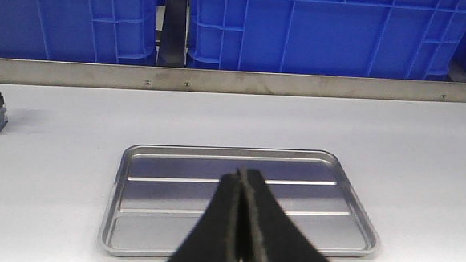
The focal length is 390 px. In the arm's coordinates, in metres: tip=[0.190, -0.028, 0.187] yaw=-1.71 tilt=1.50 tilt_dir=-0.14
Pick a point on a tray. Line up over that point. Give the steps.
Tray: at (172, 200)
Going straight down, the gripper lands: below the image
Error right in the image: about -0.055 m
Error up in the image: about 0.204 m
Image right, in the arm's axes = (cos(yaw), sin(yaw)) = (cos(-1.71), sin(-1.71)) = (-0.139, -0.990)
Image up, in the arm's axes = (-sin(yaw), cos(yaw)) = (0.990, -0.139)
Move = error right * image right + error up * image up = -0.055 * (-0.139, -0.990) + 0.204 * (0.990, -0.139) = (0.210, 0.026) m
Target = tip + move = (0.190, -0.028) + (0.210, 0.026) = (0.400, -0.002) m
Distance to move = sqrt(0.210^2 + 0.026^2) = 0.212 m
Already lined up (within 0.02 m)? 0.212 >= 0.02, so no
